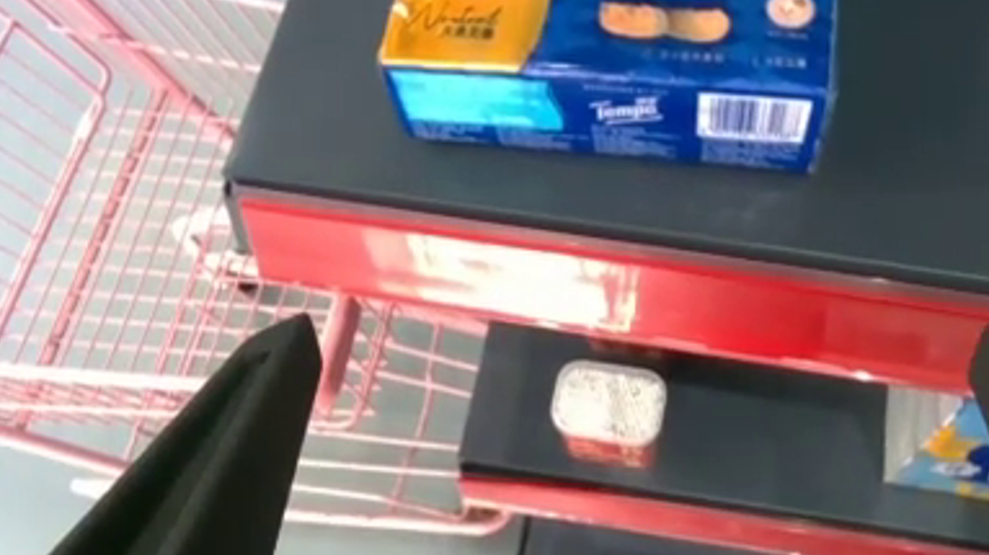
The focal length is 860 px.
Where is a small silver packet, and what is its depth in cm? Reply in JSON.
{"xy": [608, 409], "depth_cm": 67.8}
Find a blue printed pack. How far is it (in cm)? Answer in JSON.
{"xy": [951, 447], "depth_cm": 60.5}
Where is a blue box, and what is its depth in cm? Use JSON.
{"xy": [615, 14], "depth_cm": 30.5}
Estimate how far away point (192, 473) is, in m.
0.10
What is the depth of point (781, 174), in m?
0.34
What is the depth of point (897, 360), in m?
0.34
